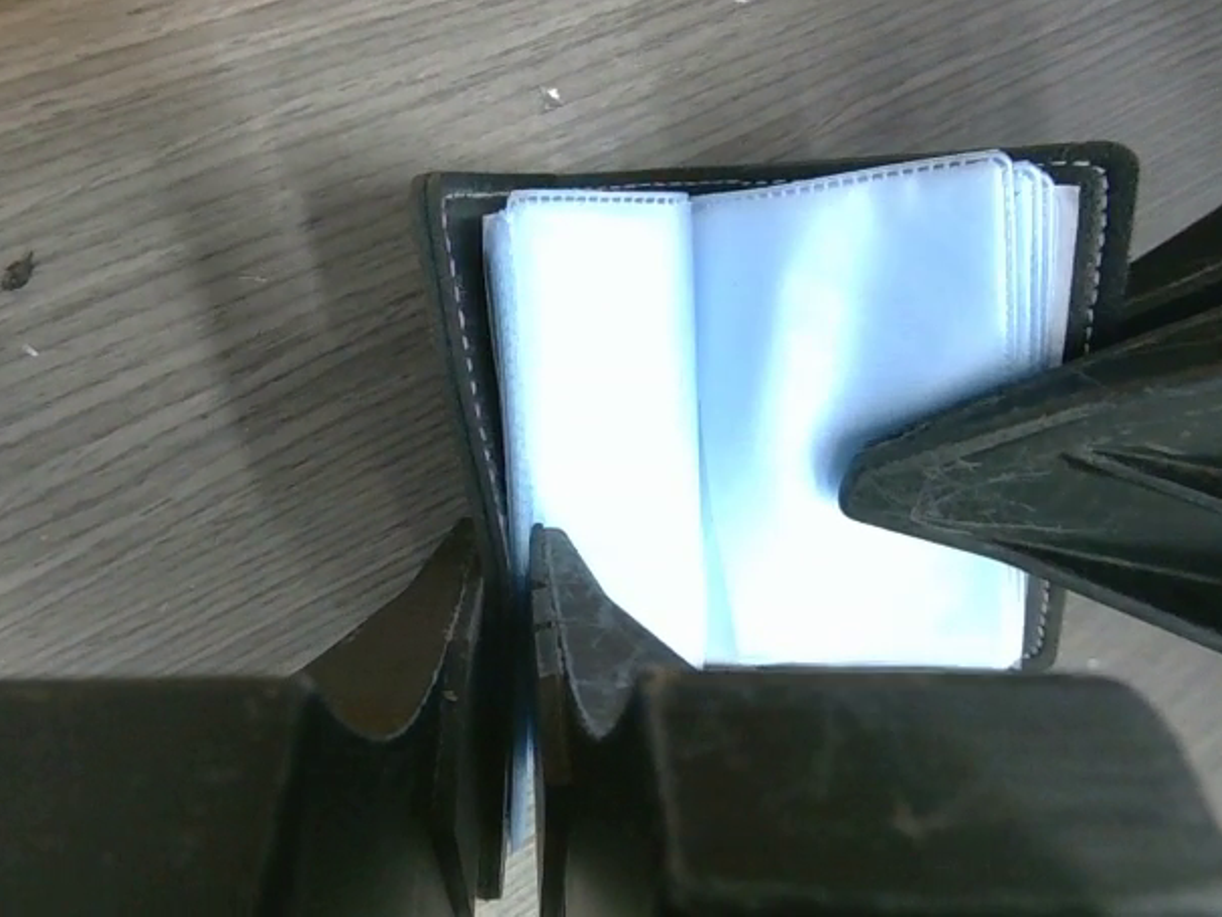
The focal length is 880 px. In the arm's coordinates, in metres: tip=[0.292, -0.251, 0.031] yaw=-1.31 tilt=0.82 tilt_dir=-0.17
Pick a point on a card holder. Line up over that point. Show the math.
Card holder: pixel (1095, 168)
Spot straight below the gripper: (468, 520)
Error right in the picture ~ 0.072 m
Error up in the picture ~ 0.060 m
Picture right, in the arm's axes = (cos(yaw), sin(yaw)) = (cos(-1.31), sin(-1.31)) = (0.258, -0.966)
Picture up, in the arm's axes = (-sin(yaw), cos(yaw)) = (0.966, 0.258)
Move = error right * picture right + error up * picture up = 0.072 * (0.258, -0.966) + 0.060 * (0.966, 0.258) = (0.077, -0.054) m
Target = tip + move = (0.292, -0.251) + (0.077, -0.054) = (0.369, -0.305) m
Distance to move = sqrt(0.077**2 + (-0.054)**2) = 0.094 m
Lined up before the move (within 0.02 m)? 0.094 >= 0.02, so no
